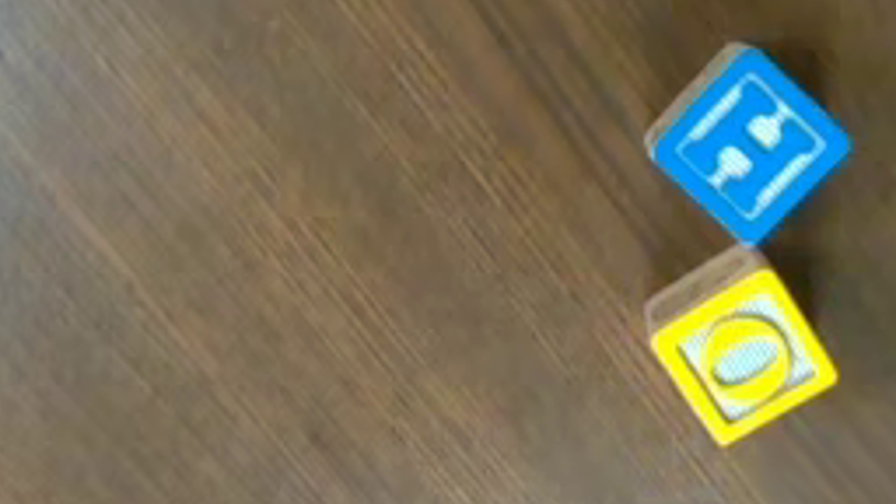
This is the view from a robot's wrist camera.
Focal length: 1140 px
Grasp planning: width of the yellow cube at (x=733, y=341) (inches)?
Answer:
1.2 inches.
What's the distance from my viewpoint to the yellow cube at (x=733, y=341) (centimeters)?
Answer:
24.5 centimeters.
